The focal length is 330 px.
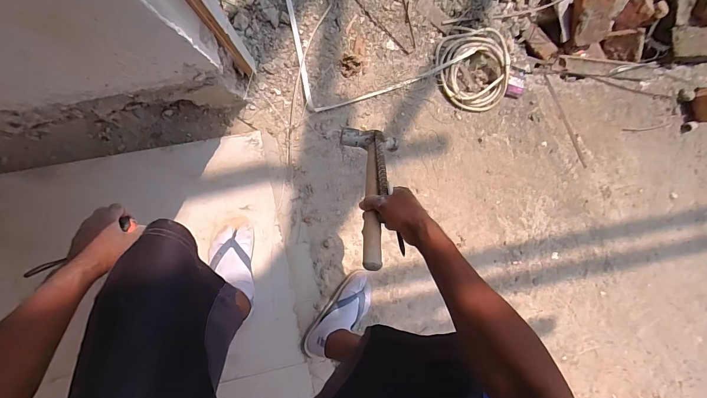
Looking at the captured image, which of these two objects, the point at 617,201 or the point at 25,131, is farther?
the point at 617,201

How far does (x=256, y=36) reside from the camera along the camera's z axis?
0.799 metres

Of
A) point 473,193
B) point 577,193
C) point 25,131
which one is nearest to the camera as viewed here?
point 25,131

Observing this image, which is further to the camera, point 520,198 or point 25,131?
point 520,198

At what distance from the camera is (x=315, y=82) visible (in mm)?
833

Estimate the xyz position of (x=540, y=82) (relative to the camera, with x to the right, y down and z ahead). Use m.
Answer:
(0.584, -0.363, 1.039)

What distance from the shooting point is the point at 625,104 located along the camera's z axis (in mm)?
1119

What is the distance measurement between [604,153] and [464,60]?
609mm

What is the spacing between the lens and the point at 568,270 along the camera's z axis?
44.43 inches

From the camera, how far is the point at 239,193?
798 mm

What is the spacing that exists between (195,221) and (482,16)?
0.941 m

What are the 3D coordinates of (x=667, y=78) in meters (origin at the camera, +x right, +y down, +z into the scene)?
(1.063, -0.407, 1.129)

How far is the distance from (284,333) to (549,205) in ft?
2.959

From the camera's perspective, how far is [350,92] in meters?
0.860

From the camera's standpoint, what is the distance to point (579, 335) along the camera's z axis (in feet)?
3.843

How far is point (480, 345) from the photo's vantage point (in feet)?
1.273

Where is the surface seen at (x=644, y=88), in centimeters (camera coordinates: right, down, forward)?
(96.9, -36.8, 110.9)

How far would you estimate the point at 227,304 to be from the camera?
50.1cm

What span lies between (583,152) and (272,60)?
1.007 meters

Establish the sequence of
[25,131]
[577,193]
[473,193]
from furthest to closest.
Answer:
[577,193] → [473,193] → [25,131]

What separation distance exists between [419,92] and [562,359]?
1039 millimetres

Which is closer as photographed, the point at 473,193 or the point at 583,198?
the point at 473,193

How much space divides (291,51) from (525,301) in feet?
3.373
